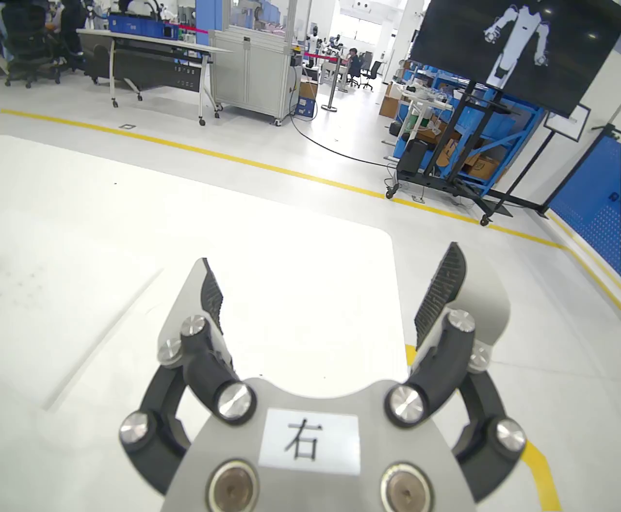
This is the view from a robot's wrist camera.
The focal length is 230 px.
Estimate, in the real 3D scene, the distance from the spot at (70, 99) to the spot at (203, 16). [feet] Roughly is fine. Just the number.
14

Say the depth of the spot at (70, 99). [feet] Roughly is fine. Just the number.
9

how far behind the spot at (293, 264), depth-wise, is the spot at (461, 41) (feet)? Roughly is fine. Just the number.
4

